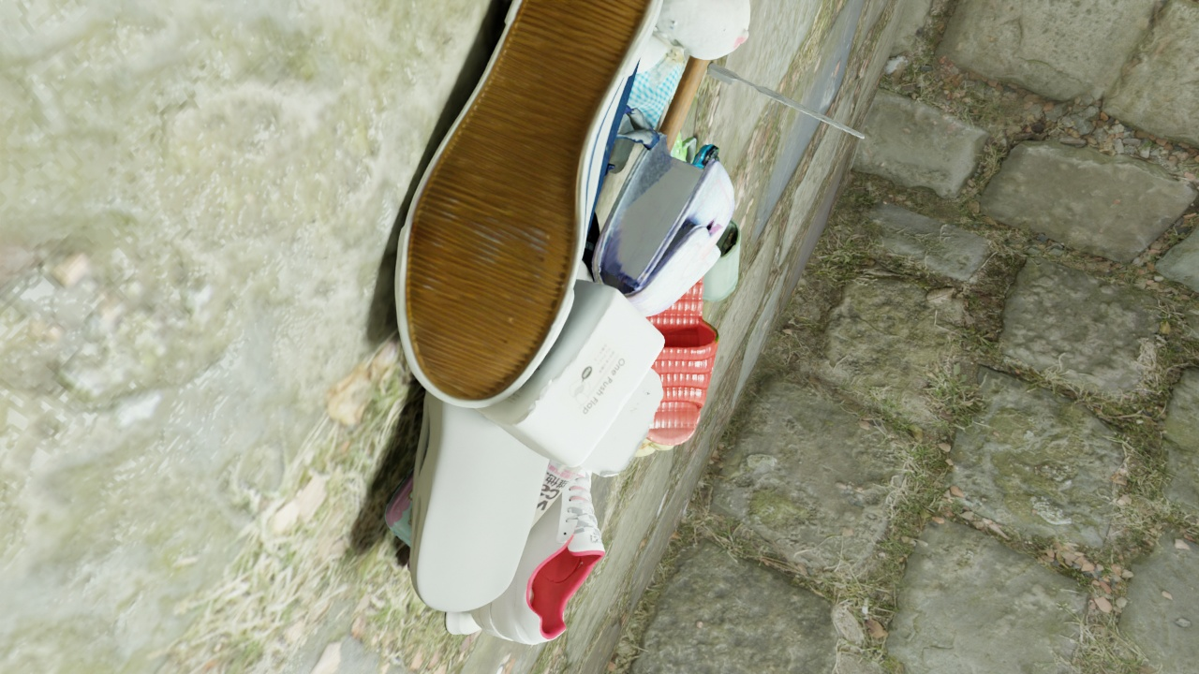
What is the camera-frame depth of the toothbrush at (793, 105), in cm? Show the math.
Opposite edges: (708, 67), (865, 135)
Physical size across the view ≈ 18.0 cm
Size in the image = sqrt((865 - 708)^2 + (135 - 67)^2) = 171 px
Focal length ≈ 860 px
Depth = focal length * physical size / size in the image = 860 * 18.0 / 171 = 90.5 cm
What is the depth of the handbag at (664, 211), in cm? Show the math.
Opposite edges: (648, 130), (648, 317)
Physical size across the view ≈ 14.7 cm
Size in the image = 317 - 130 = 187 px
Depth = focal length * physical size / size in the image = 860 * 14.7 / 187 = 67.6 cm
